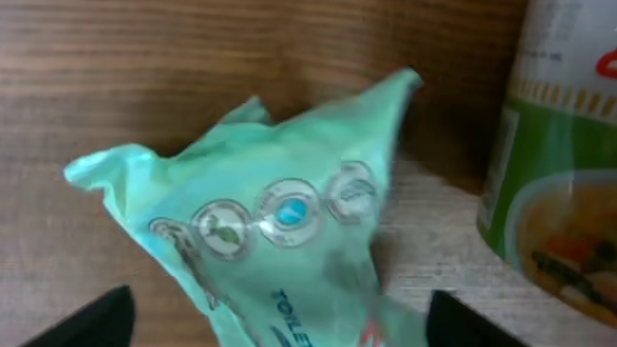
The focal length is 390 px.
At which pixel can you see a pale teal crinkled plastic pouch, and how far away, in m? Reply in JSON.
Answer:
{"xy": [283, 238], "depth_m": 0.096}

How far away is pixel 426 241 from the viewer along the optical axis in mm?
144

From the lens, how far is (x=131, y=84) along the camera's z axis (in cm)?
10.6

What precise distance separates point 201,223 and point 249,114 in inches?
1.48

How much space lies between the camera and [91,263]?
11.9 cm

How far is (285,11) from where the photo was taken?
0.360ft

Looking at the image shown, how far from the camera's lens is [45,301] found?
0.120 m

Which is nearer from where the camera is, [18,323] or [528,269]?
[528,269]

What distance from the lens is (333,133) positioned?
9.4 cm

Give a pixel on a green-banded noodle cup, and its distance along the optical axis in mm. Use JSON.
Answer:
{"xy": [588, 155], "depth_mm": 84}

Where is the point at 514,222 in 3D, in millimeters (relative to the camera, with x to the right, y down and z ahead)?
(51, 12, 101)

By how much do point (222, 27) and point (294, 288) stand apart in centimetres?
7.4

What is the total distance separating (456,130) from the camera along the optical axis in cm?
13.3

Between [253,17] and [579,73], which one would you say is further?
[253,17]

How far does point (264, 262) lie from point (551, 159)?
2.77 inches

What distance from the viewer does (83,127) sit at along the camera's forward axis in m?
0.107

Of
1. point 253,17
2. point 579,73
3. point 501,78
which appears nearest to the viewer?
point 579,73

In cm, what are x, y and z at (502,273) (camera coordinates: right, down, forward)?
(7.4, 3.8, 15.5)

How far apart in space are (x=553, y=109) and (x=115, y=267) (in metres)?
0.128
